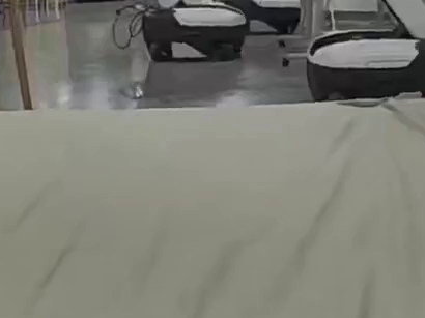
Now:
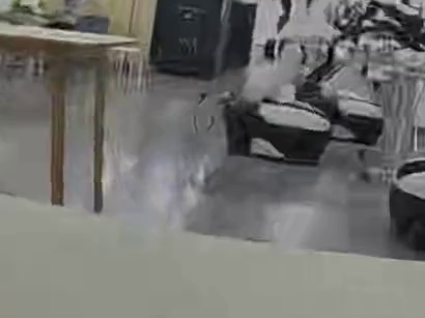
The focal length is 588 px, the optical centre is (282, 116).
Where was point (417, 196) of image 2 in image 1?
[330, 67]
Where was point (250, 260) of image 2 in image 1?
[156, 122]
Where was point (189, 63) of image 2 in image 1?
out of view
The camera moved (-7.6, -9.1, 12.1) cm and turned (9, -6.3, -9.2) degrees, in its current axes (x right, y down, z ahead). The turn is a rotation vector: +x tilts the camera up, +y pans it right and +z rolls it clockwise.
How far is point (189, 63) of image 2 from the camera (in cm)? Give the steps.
Same point in image 1: out of view, so can't triangulate
Estimated depth ~ 784.7 cm
